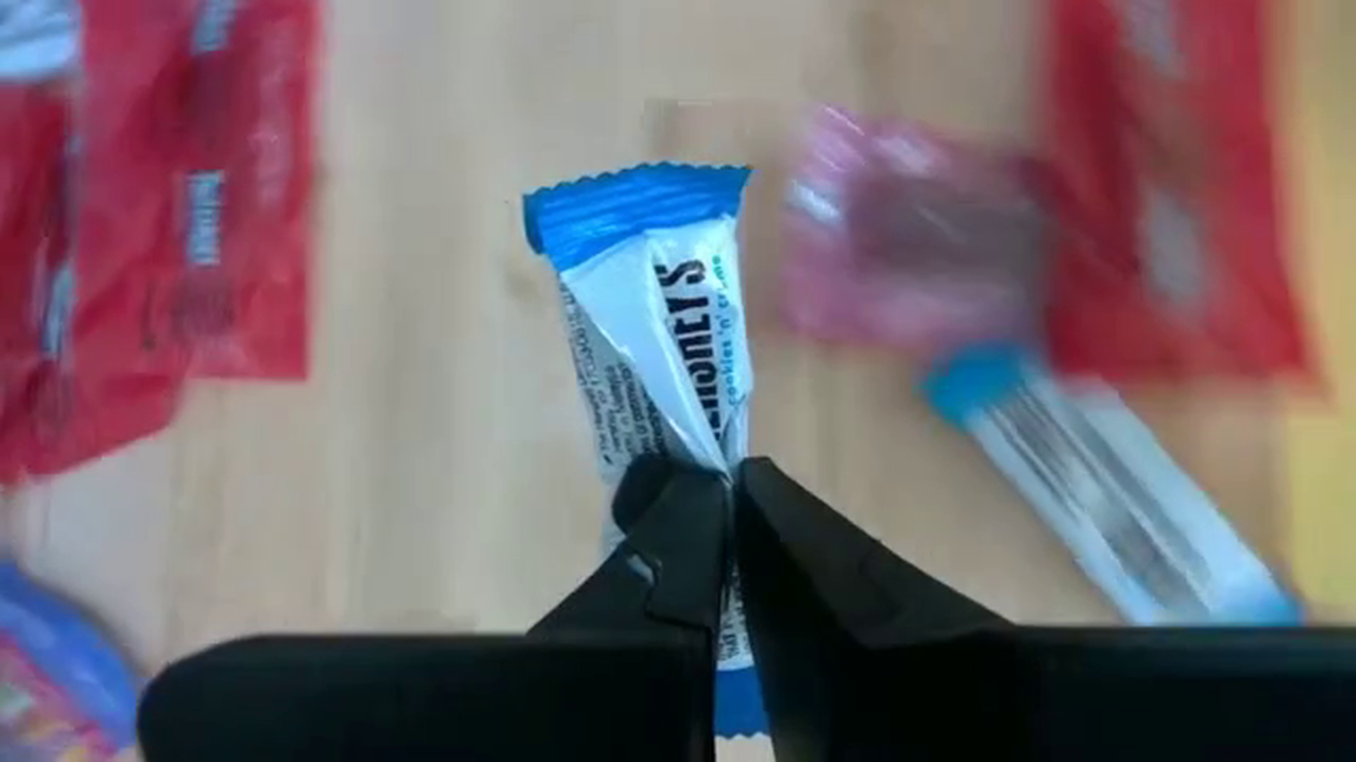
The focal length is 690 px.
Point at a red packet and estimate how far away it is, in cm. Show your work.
Position in the image: (1174, 307)
Opposite edges: (1056, 190), (1278, 190)
Apparent size = 1278 - 1056 = 222 px
True size ≈ 4.8 cm
Distance = focal length × true size / apparent size = 690 × 4.8 / 222 = 14.9 cm
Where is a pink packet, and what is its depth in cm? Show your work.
Position in the image: (912, 276)
Opposite edges: (786, 216), (1039, 260)
Apparent size = √((1039 - 786)² + (260 - 216)²) = 257 px
True size ≈ 5.8 cm
Distance = focal length × true size / apparent size = 690 × 5.8 / 257 = 15.6 cm
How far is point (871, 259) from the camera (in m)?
0.16
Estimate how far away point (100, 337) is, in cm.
18.4
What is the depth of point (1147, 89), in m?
0.15
